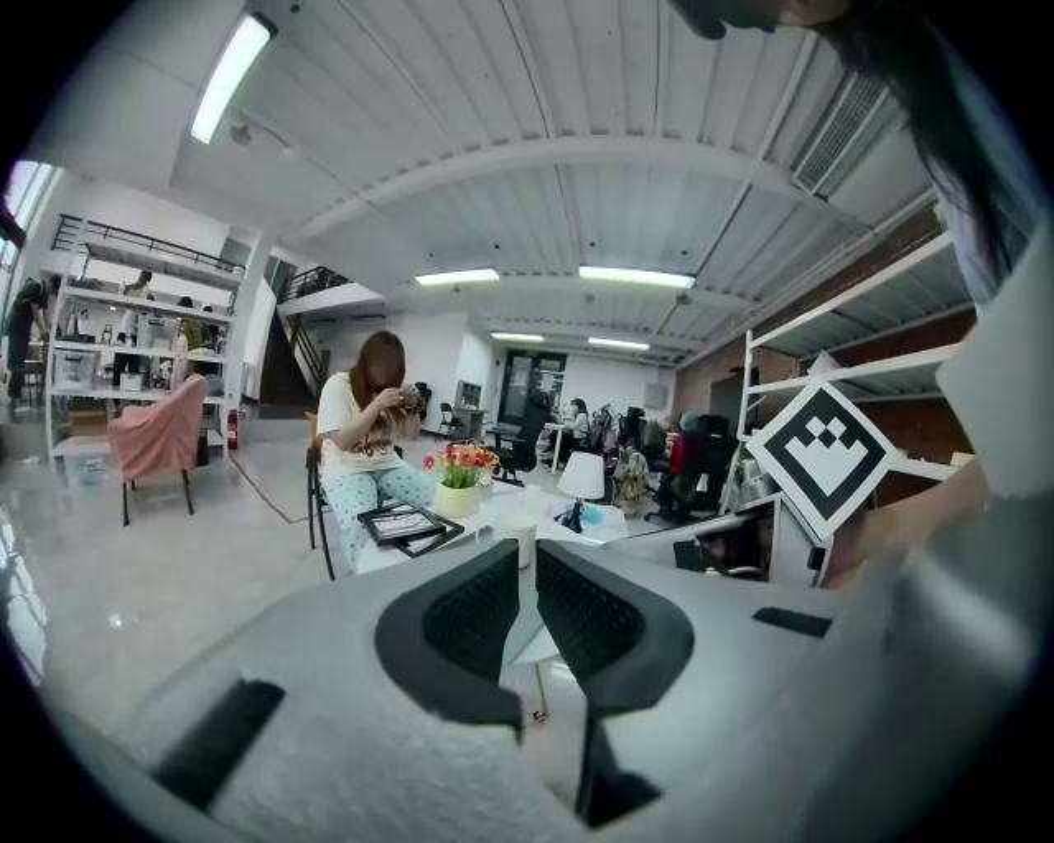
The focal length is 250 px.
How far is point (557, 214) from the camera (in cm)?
202.9
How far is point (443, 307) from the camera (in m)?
4.88
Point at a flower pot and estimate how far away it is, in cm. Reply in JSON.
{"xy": [452, 501], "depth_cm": 58.9}
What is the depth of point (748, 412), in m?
1.88
